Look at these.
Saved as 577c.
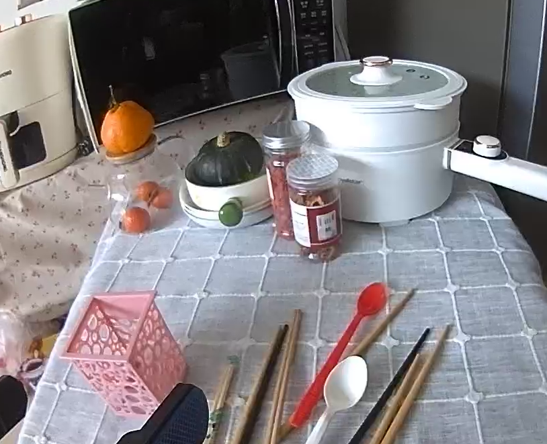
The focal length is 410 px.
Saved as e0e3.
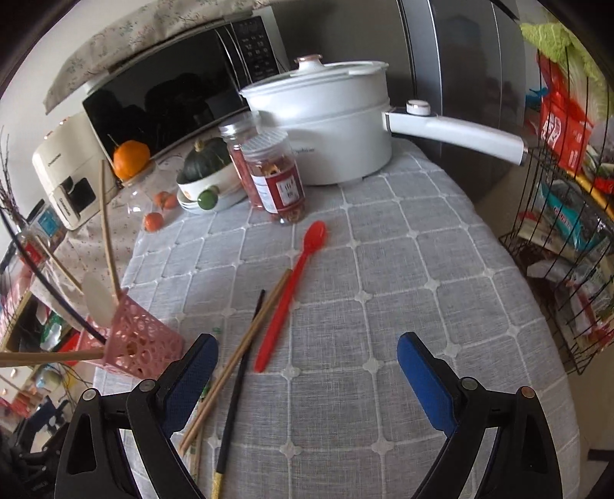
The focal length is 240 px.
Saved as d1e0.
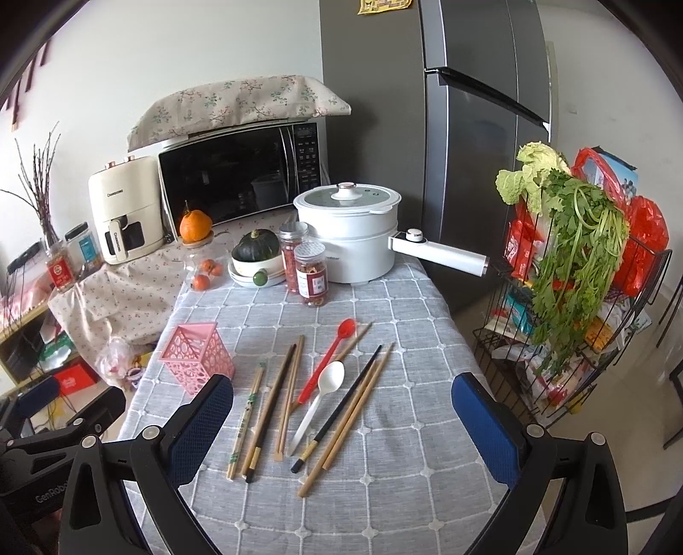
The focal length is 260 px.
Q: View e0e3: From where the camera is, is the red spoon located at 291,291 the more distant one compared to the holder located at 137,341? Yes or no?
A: yes
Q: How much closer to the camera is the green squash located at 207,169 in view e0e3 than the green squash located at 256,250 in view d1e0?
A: 217 mm
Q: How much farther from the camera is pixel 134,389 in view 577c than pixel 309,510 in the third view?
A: 102 mm
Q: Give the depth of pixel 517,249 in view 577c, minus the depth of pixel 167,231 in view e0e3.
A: 59 mm
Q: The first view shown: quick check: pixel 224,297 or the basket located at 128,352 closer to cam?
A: the basket located at 128,352
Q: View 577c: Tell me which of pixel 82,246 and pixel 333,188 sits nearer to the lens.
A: pixel 333,188
